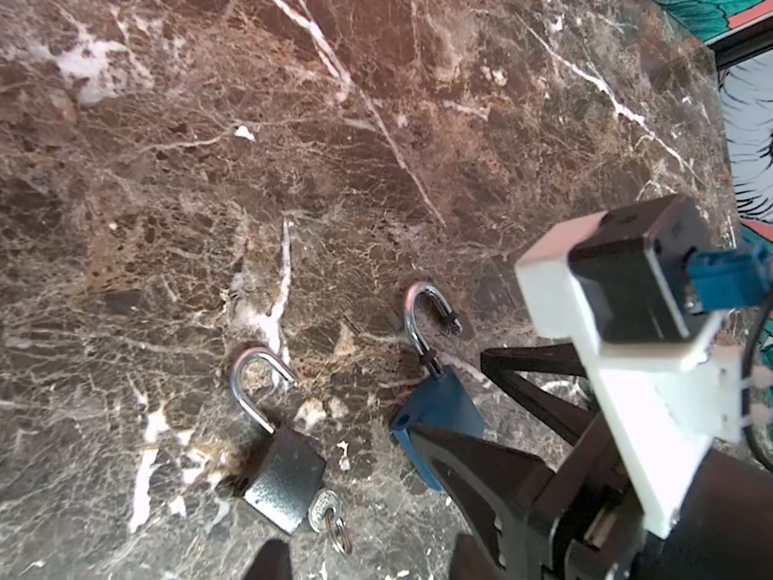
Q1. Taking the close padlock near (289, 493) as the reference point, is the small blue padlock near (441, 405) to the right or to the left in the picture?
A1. Right

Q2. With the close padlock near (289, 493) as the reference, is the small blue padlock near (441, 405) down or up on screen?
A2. Up

